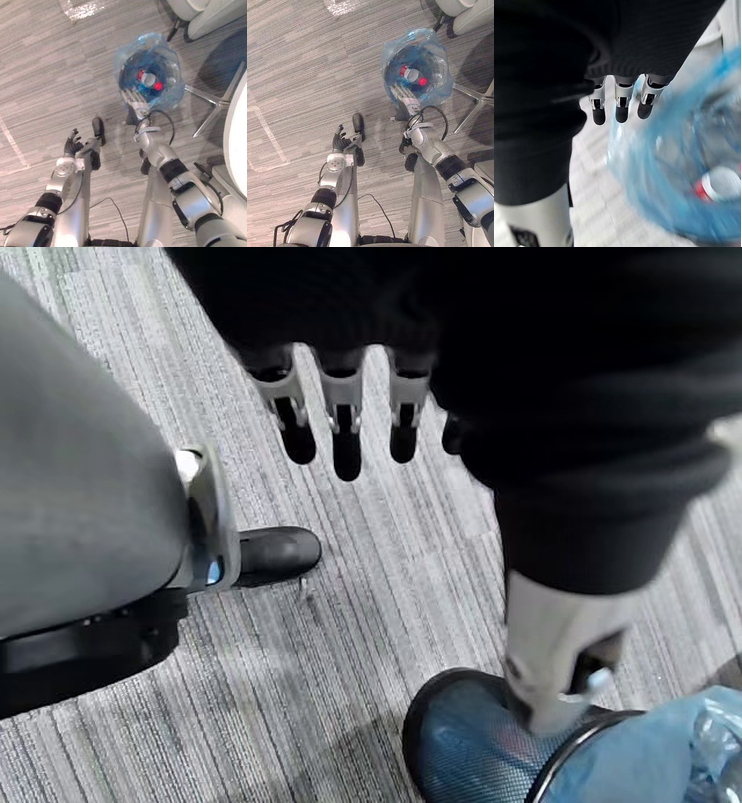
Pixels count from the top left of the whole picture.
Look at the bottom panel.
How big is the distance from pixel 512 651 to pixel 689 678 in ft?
2.477

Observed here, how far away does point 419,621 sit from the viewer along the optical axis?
47.5cm

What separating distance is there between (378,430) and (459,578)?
0.793ft

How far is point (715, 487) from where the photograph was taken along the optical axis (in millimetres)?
44

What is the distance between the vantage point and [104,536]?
0.226 ft

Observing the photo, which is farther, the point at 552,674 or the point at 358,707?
the point at 358,707

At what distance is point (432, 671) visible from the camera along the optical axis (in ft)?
1.542

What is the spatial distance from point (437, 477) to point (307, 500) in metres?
0.195

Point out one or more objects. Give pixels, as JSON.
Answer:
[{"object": "small bin", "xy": [447, 745]}]

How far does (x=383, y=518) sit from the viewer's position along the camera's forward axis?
485 millimetres

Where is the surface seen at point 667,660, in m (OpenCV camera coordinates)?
(0.473, 0.209, 0.584)

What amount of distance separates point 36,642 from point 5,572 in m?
0.038

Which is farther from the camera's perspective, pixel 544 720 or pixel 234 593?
pixel 234 593

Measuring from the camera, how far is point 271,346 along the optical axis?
71 millimetres

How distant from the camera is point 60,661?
0.078 metres

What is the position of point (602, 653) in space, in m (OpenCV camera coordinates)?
(0.039, 0.021, 0.062)

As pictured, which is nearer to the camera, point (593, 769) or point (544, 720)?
point (544, 720)

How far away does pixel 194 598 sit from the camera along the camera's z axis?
0.398 metres
